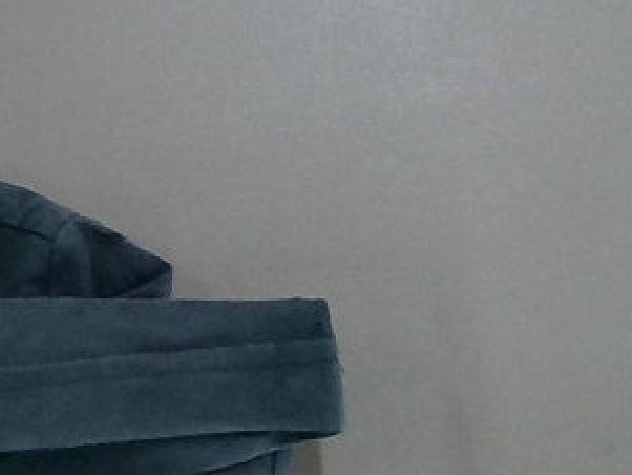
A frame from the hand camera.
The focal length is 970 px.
depth of the point at (158, 257): 28.4cm
lens-to-point at (395, 78) distance: 30.1cm
the point at (423, 249) distance from viewpoint: 29.3cm
camera range to the point at (139, 173): 29.1cm
the point at (351, 202) range from camera: 29.4cm
the point at (322, 316) distance to camera: 26.7cm
